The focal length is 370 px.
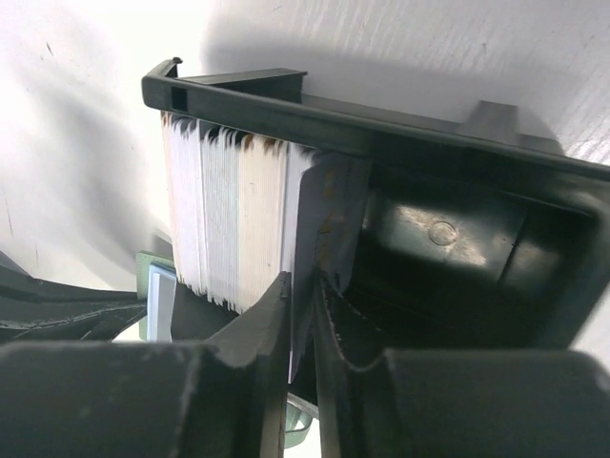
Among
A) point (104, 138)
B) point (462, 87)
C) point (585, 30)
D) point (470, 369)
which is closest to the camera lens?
point (470, 369)

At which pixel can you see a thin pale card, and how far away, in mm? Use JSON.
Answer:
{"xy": [293, 205], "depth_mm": 115}

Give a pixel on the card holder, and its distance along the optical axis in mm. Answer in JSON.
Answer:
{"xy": [400, 134], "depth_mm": 84}

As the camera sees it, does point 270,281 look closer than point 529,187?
No

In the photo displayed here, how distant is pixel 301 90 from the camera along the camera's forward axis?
176 millimetres

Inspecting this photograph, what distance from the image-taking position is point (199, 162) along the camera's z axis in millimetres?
129

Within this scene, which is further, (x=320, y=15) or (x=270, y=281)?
(x=320, y=15)

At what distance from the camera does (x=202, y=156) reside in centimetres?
12.8

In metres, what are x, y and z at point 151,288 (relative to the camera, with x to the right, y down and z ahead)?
(-0.117, 0.043, 0.282)

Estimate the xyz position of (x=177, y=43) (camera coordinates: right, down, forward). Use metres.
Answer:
(-0.070, -0.104, 0.203)

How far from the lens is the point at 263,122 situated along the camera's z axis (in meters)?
0.102

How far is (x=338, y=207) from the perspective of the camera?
14.1 centimetres

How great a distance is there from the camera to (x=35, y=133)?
30.2 cm

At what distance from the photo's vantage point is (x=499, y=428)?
28 millimetres

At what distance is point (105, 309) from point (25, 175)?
6.62 inches

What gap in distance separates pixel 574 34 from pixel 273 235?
12.1cm

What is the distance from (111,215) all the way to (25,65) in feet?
0.405

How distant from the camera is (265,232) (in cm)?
12.7

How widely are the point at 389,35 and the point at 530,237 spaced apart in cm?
9.9
